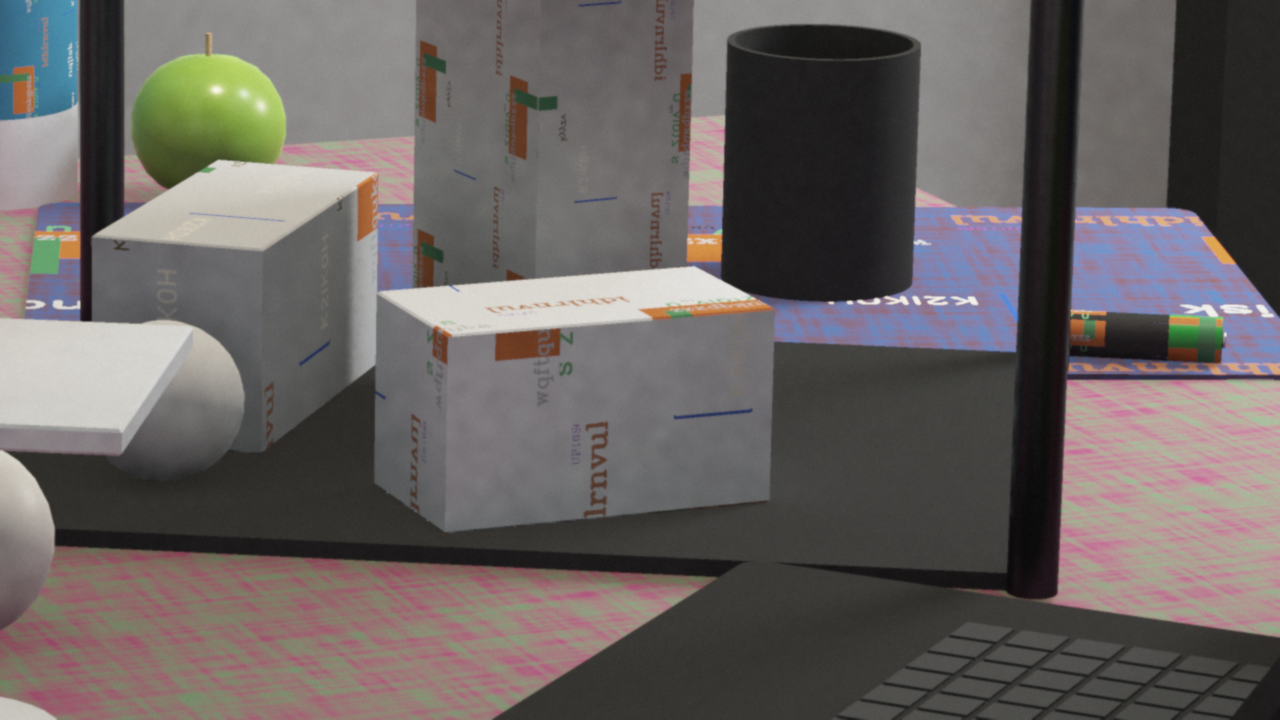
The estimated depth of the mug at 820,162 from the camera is two hundred twenty-three centimetres.
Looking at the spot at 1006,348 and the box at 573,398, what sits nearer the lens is the box at 573,398.
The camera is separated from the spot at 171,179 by two hundred thirty-eight centimetres.
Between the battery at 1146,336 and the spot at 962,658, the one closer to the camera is the spot at 962,658.
